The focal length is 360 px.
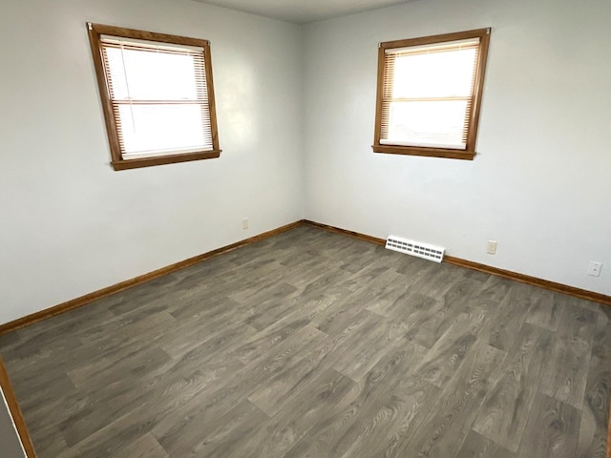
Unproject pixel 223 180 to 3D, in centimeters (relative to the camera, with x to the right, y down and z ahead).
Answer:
(-86, -51, 376)

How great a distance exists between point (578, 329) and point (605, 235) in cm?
80

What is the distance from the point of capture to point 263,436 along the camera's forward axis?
1.74 m

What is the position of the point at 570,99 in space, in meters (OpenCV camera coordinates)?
(1.98, -0.97, 2.66)

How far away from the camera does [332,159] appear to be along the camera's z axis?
4.30 m

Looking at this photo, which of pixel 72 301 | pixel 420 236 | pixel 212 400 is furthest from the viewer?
pixel 420 236

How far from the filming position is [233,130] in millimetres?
3729

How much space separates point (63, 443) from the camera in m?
1.70

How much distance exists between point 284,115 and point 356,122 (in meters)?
0.88

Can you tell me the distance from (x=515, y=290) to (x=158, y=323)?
9.56 feet

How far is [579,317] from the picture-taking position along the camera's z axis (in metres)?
2.65

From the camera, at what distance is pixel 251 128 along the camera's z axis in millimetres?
3902

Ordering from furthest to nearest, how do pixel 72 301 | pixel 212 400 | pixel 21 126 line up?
pixel 72 301, pixel 21 126, pixel 212 400

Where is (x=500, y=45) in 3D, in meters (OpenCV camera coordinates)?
(1.57, -1.48, 2.87)

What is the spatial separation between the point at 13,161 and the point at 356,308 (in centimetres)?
265

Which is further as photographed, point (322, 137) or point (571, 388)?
point (322, 137)

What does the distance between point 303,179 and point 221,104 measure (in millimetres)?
1521

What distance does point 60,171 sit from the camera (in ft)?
8.66

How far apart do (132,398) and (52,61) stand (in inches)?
90.7

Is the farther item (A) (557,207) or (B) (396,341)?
(A) (557,207)

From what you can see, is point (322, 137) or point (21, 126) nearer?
point (21, 126)

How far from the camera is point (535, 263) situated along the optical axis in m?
3.10

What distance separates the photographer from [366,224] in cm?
421
